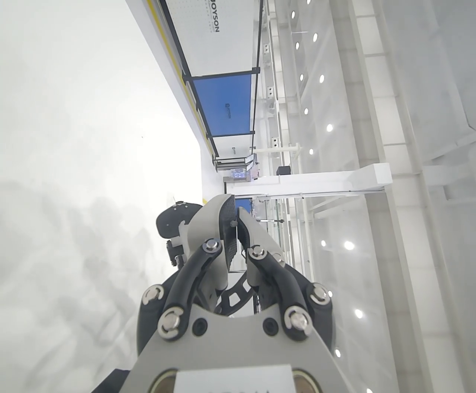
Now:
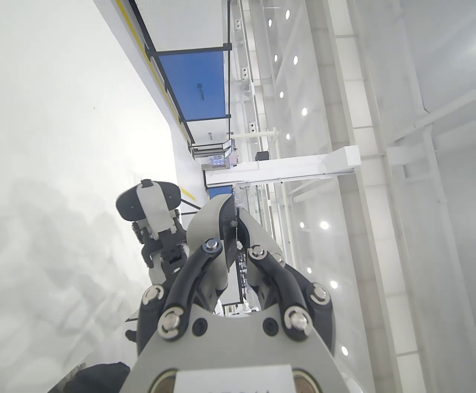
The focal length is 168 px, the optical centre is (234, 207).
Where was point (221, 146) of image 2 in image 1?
[244, 160]
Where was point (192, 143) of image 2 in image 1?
[216, 156]
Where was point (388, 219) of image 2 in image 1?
[423, 245]
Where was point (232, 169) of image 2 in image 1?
[252, 182]
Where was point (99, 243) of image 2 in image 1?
[135, 258]
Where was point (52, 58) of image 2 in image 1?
[111, 96]
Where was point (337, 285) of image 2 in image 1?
[363, 314]
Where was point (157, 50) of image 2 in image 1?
[192, 75]
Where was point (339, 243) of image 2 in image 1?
[367, 267]
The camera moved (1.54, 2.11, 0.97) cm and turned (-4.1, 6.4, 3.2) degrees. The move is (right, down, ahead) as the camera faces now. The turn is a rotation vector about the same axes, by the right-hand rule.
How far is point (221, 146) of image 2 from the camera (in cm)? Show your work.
In image 1: (244, 160)
Lens distortion: small
Without the rotation = (244, 160) rotated by (4.1, -6.4, -3.2) degrees = (222, 147)
Shift in x = 222 - 221 = 1 px, too small to triangulate
Depth by eye ≈ 374.0 cm
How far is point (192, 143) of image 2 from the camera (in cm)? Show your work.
In image 1: (216, 156)
Lens distortion: small
Without the rotation = (216, 156) rotated by (4.1, -6.4, -3.2) degrees = (193, 143)
Shift in x = 193 - 192 = 1 px, too small to triangulate
Depth by eye ≈ 375.3 cm
